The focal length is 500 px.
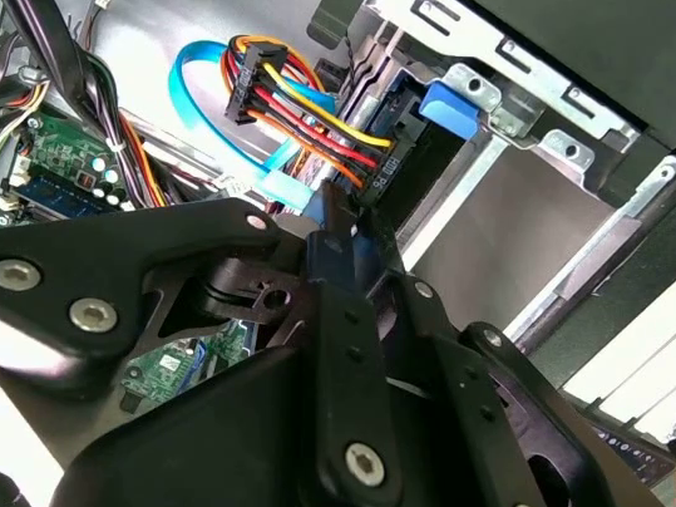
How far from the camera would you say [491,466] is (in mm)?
74

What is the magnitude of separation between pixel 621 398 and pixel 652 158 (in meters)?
0.334

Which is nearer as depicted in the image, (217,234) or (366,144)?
(217,234)

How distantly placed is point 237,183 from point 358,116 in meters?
0.120

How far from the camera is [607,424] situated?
41.7cm

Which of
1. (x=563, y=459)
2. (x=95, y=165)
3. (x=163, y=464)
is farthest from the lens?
(x=95, y=165)

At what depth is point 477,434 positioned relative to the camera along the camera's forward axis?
0.079 metres

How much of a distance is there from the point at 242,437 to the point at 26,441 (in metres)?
0.028

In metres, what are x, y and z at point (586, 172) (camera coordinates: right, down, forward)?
(0.074, -0.024, 0.152)

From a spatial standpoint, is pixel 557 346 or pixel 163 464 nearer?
pixel 163 464

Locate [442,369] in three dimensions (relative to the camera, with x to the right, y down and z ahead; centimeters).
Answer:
(1.9, 2.1, 9.2)

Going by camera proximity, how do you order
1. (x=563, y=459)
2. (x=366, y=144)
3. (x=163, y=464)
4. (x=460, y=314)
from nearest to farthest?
(x=163, y=464), (x=563, y=459), (x=366, y=144), (x=460, y=314)

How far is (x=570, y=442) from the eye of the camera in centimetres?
9.6

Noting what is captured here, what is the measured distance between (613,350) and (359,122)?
327 millimetres

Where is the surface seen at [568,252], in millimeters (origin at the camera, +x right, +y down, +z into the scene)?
(73, 0, 160)

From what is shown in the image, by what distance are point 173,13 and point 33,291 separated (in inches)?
10.02

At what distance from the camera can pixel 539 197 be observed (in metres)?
0.222

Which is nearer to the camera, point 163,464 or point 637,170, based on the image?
point 163,464

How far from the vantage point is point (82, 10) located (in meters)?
0.216

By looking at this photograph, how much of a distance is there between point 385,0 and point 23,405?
0.114 meters

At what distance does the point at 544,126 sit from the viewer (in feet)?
0.489

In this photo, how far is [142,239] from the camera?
0.087 metres

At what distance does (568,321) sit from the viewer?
158 mm
